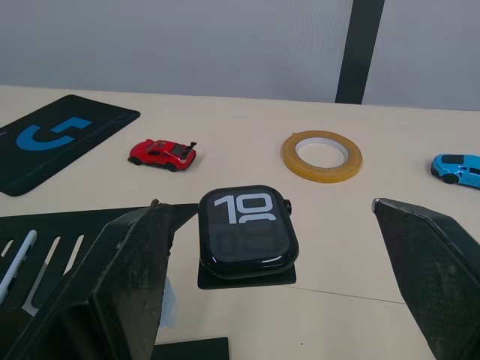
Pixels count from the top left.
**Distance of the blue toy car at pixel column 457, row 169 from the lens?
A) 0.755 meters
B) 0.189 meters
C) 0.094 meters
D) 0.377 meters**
D

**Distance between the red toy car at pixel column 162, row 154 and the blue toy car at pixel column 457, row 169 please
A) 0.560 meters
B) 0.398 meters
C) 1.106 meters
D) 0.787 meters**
B

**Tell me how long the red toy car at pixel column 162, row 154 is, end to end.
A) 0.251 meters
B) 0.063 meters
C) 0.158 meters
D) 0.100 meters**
D

